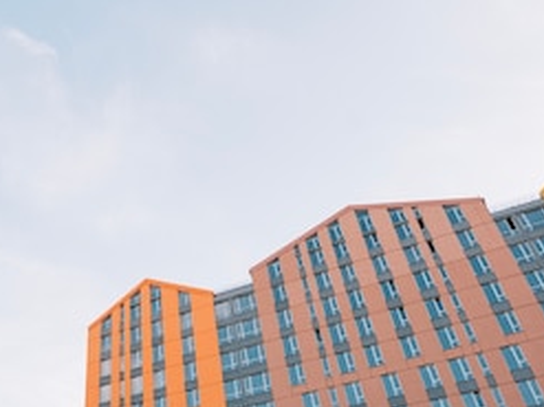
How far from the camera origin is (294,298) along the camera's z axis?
215 ft

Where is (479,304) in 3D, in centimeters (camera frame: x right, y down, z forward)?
(1568, 819, 5949)

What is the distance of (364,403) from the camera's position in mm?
57349

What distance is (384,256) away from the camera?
64.8 meters

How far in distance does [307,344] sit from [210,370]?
935cm

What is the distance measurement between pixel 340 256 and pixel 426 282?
8.13 meters

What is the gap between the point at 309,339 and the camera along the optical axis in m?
62.4

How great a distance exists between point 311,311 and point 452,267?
12.3 metres

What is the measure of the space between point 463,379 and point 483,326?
4.64m

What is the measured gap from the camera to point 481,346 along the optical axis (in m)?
57.2

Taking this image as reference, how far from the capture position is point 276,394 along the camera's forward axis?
6014 centimetres

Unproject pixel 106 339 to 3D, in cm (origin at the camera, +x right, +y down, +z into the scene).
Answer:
(-1771, 1464, 6951)

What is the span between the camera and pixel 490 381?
55.5m

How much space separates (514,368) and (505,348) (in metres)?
1.69

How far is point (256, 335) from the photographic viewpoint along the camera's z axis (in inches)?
2552

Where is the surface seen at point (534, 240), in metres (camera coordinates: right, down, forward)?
(20.49, 3.15, 62.20)

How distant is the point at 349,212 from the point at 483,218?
11.5 meters

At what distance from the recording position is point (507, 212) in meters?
64.8
